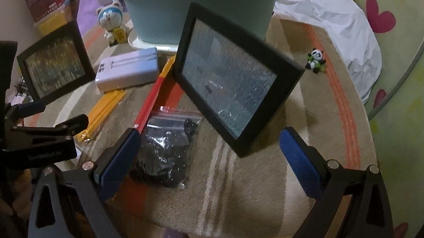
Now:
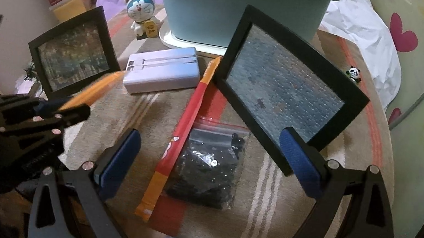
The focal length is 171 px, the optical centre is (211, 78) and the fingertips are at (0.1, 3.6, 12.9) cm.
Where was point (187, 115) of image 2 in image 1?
[146, 106]
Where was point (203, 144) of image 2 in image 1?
[158, 129]
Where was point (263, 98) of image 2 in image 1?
[209, 84]
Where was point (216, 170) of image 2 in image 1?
[170, 152]
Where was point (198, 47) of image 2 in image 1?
[160, 47]
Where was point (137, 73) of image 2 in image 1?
[106, 73]
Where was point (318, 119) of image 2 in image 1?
[257, 95]
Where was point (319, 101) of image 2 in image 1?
[255, 78]
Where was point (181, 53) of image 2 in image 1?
[144, 53]
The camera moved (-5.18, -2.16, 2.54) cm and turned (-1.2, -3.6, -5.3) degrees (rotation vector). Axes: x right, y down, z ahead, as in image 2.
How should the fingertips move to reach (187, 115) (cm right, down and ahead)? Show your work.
In image 1: (146, 106)
Lens distortion: too large to triangulate
Depth by eye ≈ 22.0 cm
Right of the camera = (x - centre x) * depth / focal length = (187 - 211) * 22.0 / 171 = -3.1 cm
Down from the camera = (y - centre y) * depth / focal length = (115 - 78) * 22.0 / 171 = 4.8 cm
Offset = (right, down, depth) - fingertips = (-3.1, 4.8, 22.0) - (0.1, 3.6, 12.9) = (-3.2, 1.2, 9.1) cm
Between the fingers? no
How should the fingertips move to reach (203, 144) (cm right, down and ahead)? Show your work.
In image 1: (158, 129)
Lens distortion: too large to triangulate
Depth by eye ≈ 19.6 cm
Right of the camera ≈ -1.0 cm
Down from the camera ≈ 8.0 cm
Offset = (right, down, depth) - fingertips = (-1.0, 8.0, 19.6) - (0.1, 3.6, 12.9) = (-1.1, 4.4, 6.7) cm
Between the fingers? no
